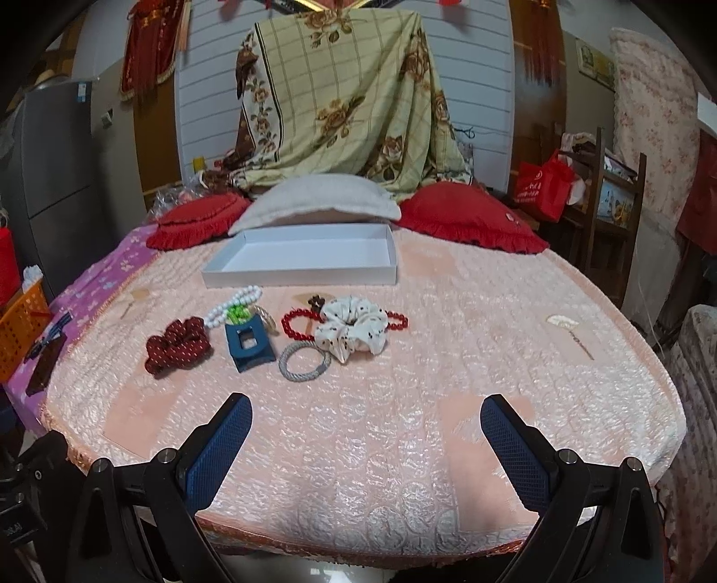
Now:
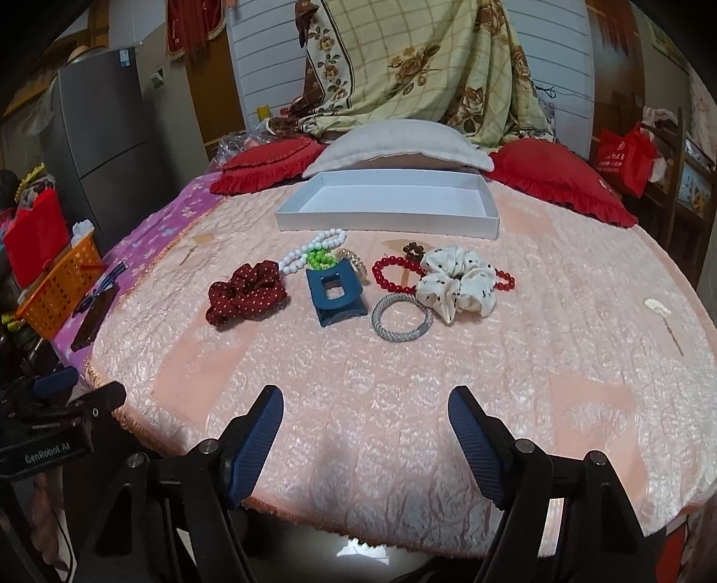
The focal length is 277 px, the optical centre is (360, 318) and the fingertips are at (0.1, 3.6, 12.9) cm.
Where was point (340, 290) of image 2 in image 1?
[253, 340]
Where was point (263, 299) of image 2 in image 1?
[191, 351]
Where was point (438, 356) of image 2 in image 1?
[334, 390]
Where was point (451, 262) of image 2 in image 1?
[346, 311]
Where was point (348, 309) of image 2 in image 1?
[259, 356]
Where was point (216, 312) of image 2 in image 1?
[153, 362]
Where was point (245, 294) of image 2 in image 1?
[176, 347]
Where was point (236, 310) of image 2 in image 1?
[169, 360]
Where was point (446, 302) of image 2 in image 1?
[338, 346]
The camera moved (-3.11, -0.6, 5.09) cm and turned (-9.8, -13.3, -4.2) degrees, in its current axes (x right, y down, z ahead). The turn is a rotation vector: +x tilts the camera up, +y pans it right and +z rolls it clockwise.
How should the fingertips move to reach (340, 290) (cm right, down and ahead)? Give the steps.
Match in image 1: (253, 340)
Lens distortion: too large to triangulate
Estimated depth ≈ 29.6 cm
Right of the camera = (x - centre x) × depth / focal length = (340 - 360) × 29.6 / 277 = -2.1 cm
Down from the camera = (y - centre y) × depth / focal length = (290 - 318) × 29.6 / 277 = -3.0 cm
Offset = (right, down, depth) - fingertips = (-2.1, -3.0, 29.6) - (0.1, 3.6, 12.9) = (-2.2, -6.6, 16.7) cm
Is that point where the fingertips would close? no
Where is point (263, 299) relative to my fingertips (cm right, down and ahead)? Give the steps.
Match in image 1: (191, 351)
Lens distortion: too large to triangulate
Estimated depth ≈ 27.0 cm
Right of the camera ≈ -9.9 cm
Down from the camera ≈ -1.9 cm
Offset = (right, down, depth) - fingertips = (-9.9, -1.9, 27.0) - (0.1, 3.6, 12.9) = (-10.0, -5.5, 14.1) cm
Is that point where the fingertips would close? no
